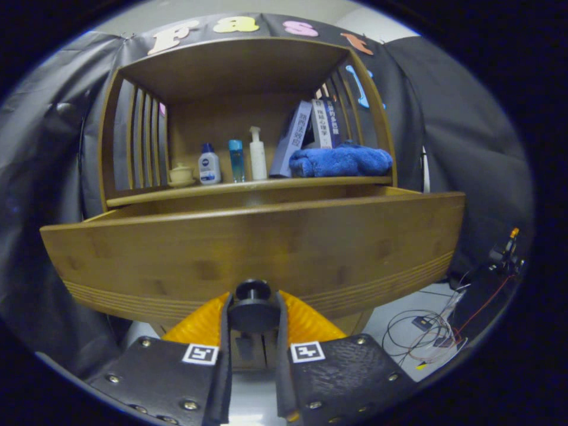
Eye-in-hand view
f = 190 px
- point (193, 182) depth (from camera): 0.526 metres.
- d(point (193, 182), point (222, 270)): 0.481 metres.
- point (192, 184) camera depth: 0.568 metres.
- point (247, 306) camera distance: 0.101 metres.
